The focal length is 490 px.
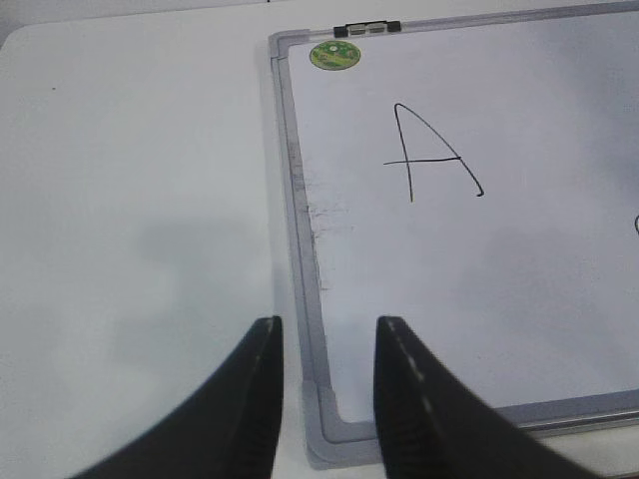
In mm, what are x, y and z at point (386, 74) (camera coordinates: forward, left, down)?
(495, -68, -150)

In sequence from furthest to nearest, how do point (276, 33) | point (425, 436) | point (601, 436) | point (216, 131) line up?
point (276, 33) > point (216, 131) > point (601, 436) > point (425, 436)

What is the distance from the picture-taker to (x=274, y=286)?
353 millimetres

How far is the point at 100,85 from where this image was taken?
1.655 feet

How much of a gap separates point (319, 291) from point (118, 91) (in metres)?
0.313

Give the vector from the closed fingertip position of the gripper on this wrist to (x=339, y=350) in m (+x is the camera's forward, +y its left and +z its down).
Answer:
(0.196, -0.010, 0.047)

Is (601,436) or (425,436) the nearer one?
(425,436)

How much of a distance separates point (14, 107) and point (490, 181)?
0.454 metres

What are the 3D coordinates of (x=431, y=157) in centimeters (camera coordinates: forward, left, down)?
(42.2, -9.6, -5.7)

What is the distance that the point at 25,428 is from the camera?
11.76 inches

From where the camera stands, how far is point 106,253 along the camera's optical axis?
1.232 ft

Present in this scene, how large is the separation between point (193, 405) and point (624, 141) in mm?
459

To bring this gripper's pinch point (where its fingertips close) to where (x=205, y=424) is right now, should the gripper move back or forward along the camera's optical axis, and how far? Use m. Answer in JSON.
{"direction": "back", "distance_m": 0.047}

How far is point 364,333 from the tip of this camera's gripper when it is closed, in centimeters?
20.8

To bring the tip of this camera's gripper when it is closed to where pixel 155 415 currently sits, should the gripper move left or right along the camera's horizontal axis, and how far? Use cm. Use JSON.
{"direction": "left", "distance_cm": 10.2}

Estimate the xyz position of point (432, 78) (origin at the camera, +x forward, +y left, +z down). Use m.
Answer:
(0.488, -0.112, -0.144)

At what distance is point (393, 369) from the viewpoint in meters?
0.095

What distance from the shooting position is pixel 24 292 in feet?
1.171

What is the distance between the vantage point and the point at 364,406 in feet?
0.965

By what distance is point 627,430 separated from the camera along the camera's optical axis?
0.285 m

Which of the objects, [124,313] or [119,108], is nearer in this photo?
[124,313]

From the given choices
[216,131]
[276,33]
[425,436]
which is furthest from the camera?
[276,33]

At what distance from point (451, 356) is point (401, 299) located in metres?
0.049

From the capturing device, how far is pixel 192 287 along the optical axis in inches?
13.97

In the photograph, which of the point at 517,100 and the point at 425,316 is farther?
the point at 517,100

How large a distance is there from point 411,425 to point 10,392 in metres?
0.321

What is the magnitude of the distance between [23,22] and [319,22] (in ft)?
1.147
